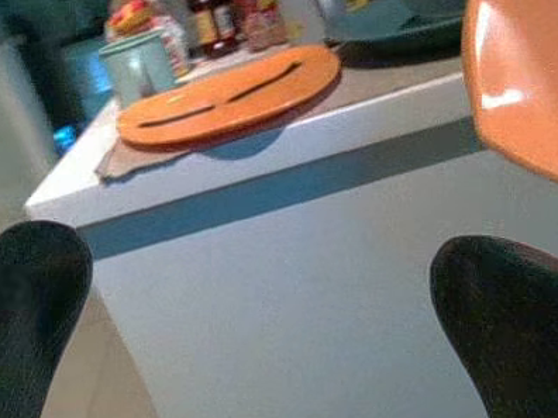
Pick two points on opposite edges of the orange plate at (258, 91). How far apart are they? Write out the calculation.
True size: about 20.2 cm
Opposite edges: (122, 138), (338, 64)
Size in pixels = sqrt((338 - 122)^2 + (138 - 64)^2) = 228 px
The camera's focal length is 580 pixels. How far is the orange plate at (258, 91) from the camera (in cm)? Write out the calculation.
Depth = focal length * true size / size in pixels = 580 * 20.2 / 228 = 51.4 cm
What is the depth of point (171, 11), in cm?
85.9
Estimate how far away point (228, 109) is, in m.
0.49
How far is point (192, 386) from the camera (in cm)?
57.6
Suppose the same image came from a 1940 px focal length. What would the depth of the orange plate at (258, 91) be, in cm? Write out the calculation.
Depth = focal length * true size / size in pixels = 1940 * 20.2 / 228 = 171.9 cm
